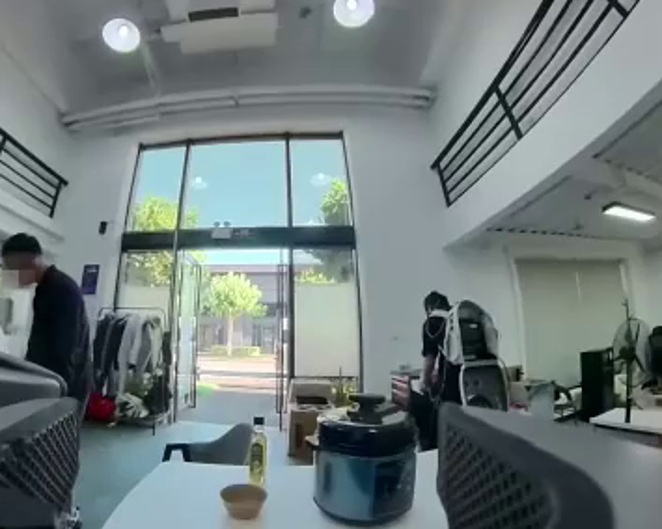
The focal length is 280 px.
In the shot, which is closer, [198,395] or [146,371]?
[146,371]

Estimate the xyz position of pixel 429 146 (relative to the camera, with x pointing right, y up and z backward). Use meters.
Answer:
(1.958, 2.230, -5.345)

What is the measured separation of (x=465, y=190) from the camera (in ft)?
14.576

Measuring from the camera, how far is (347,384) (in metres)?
4.250

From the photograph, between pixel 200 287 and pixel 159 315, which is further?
pixel 200 287

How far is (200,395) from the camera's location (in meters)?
4.298

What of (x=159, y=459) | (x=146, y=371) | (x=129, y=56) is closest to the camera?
(x=159, y=459)

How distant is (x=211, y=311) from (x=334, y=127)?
4226 mm

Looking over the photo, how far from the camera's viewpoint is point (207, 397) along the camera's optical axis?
14.112 ft

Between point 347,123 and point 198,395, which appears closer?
point 198,395

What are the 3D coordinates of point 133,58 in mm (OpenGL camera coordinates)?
(-3657, 4306, -4016)

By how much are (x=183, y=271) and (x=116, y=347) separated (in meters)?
1.748

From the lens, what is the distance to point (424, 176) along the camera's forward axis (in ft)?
16.908

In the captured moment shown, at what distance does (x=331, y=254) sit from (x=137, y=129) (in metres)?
4.742

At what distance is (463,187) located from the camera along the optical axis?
14.890ft

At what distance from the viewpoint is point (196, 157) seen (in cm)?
507.4

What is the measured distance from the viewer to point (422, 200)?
5.017m

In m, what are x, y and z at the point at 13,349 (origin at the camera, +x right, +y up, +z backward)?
(-5.198, -1.475, -2.700)

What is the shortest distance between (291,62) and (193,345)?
5.852m

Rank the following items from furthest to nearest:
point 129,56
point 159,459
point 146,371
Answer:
point 129,56
point 146,371
point 159,459

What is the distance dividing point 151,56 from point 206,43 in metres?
1.195

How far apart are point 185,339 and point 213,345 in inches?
20.47

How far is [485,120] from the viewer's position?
3.703 m
